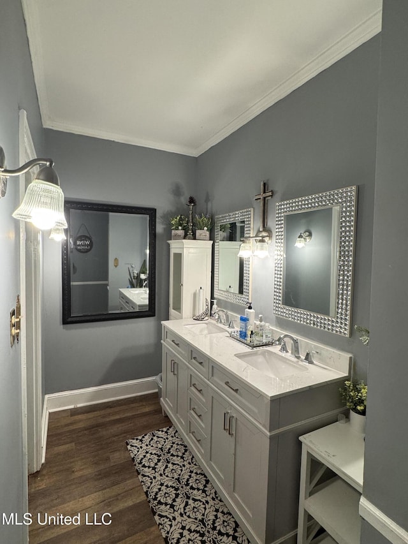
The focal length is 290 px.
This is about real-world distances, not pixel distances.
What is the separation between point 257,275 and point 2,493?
1.91 meters

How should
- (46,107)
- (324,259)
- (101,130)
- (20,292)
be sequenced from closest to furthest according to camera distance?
(20,292)
(324,259)
(46,107)
(101,130)

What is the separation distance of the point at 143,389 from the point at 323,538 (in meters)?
2.11

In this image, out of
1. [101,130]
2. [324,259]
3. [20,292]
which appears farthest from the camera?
[101,130]

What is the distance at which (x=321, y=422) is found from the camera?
5.03 feet

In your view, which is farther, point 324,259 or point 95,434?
point 95,434

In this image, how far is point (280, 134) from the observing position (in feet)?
6.85

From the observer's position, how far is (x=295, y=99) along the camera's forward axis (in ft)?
6.40

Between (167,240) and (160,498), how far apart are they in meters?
2.26

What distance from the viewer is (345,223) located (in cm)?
162

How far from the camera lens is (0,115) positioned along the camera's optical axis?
2.97ft

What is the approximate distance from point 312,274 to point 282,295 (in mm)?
302

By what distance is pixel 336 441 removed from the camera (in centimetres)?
141

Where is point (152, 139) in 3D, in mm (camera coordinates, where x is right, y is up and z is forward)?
(-538, 1372, 2953)

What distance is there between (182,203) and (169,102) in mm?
1150

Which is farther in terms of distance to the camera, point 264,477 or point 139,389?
point 139,389

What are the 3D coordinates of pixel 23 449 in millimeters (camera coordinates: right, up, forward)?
(-857, -844, 1358)

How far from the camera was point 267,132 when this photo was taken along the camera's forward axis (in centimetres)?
222

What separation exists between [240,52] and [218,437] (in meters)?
2.33

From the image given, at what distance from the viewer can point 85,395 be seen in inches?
113

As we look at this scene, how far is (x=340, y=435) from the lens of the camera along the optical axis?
4.77 feet

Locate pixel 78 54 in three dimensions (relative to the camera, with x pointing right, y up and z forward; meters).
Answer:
(-0.76, 1.32, 1.73)

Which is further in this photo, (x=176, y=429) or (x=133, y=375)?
(x=133, y=375)
